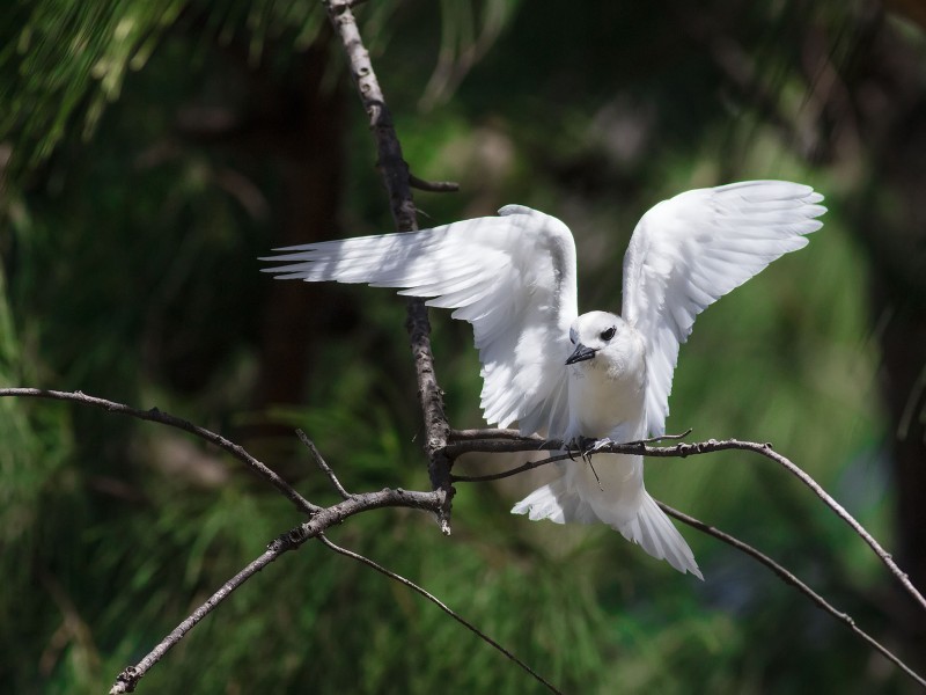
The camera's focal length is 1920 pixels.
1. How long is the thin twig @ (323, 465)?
0.07m
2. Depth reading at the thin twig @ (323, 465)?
1.69m
